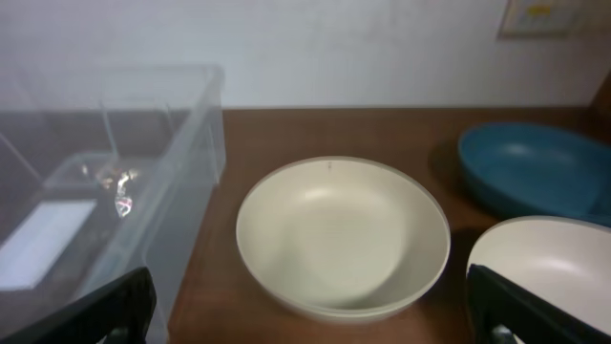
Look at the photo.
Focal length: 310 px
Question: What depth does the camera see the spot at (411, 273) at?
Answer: 29.9 cm.

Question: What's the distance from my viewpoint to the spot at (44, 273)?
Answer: 31.0 cm.

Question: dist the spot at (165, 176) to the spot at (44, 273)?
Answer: 21.1 cm.

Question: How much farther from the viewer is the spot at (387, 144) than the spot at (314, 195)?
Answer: 11.9 cm.

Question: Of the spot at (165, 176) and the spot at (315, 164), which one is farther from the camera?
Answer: The spot at (315, 164).

